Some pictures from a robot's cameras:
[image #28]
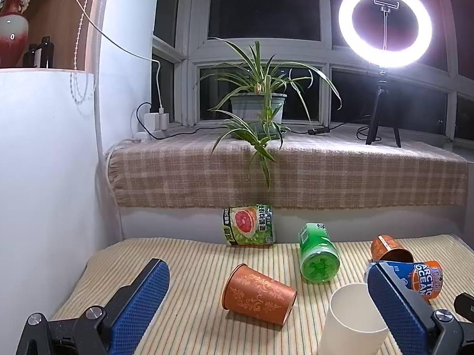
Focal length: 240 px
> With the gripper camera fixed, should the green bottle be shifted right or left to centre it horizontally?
Left.
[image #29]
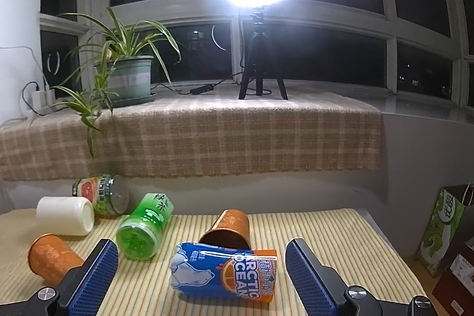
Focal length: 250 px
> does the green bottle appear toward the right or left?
Left.
